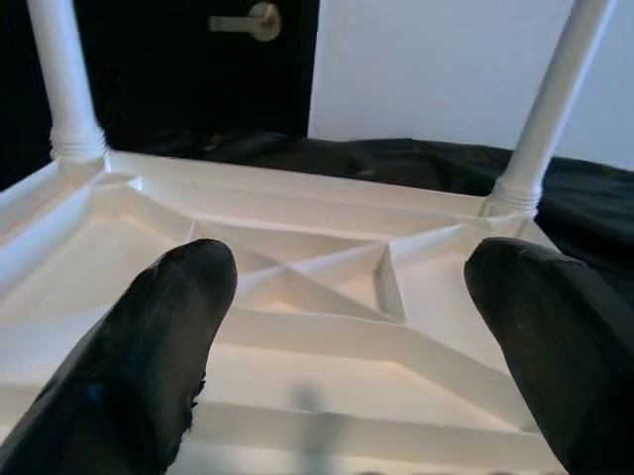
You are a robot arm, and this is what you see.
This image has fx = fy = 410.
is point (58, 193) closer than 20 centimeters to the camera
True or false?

False.

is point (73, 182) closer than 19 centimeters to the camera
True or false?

False.

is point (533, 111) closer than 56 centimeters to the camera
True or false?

True.

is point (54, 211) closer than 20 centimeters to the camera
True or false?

False.

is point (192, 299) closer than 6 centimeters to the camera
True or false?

False.

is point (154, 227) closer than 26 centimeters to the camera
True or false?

False.

